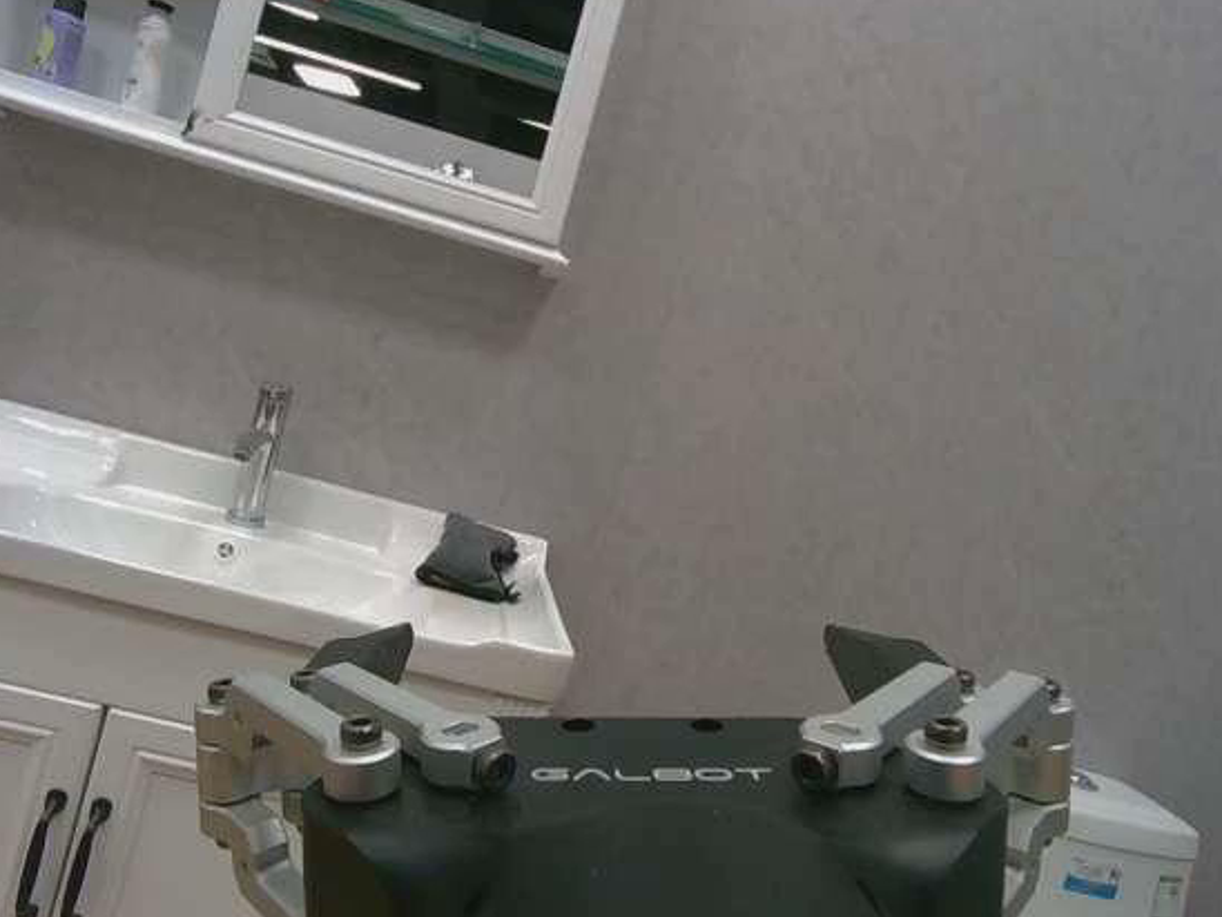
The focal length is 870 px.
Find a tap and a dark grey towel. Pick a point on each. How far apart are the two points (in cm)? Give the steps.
Tap: at (259, 445), depth ~ 105.9 cm
Dark grey towel: at (471, 556), depth ~ 110.6 cm
Difference across the image ~ 29.1 cm
Depth difference = 110.6 - 105.9 = 4.7 cm
Straight-line distance = sqrt(difference across the image**2 + depth difference**2) = sqrt(29.1**2 + 4.7**2) = 29.5 cm
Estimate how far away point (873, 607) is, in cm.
130.4
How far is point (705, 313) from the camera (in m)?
1.249
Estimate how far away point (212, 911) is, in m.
0.778
